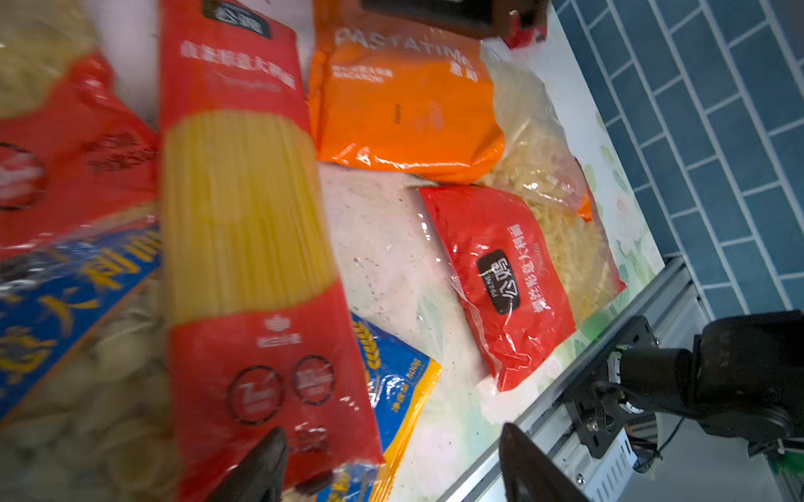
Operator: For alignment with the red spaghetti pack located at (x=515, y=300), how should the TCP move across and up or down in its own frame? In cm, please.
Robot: right: 10.8, down: 3.9
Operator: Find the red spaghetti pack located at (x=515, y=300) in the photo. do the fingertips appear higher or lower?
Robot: lower
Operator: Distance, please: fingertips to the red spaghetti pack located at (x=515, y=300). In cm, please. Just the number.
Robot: 18.3
